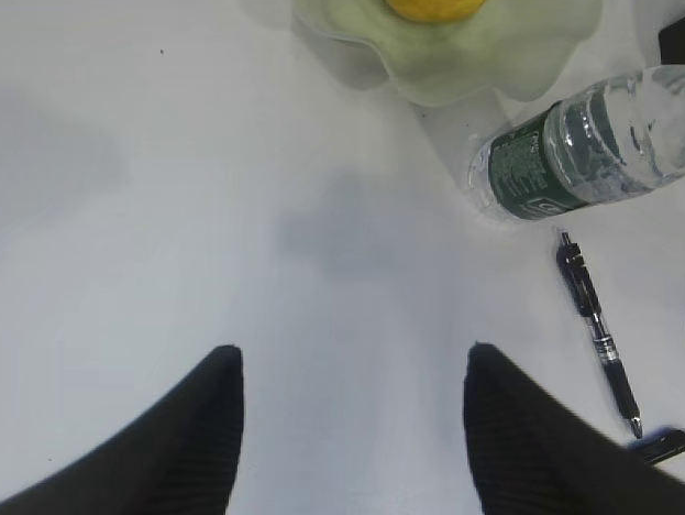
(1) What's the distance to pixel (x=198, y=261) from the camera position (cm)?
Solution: approx. 29.7 cm
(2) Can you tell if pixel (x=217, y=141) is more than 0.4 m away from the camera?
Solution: no
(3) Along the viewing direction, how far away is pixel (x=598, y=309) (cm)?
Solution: approx. 37.0 cm
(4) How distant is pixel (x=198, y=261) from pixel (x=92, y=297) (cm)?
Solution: approx. 5.5 cm
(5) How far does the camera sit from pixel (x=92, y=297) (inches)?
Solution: approx. 11.0 in
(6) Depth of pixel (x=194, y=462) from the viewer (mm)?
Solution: approx. 87 mm
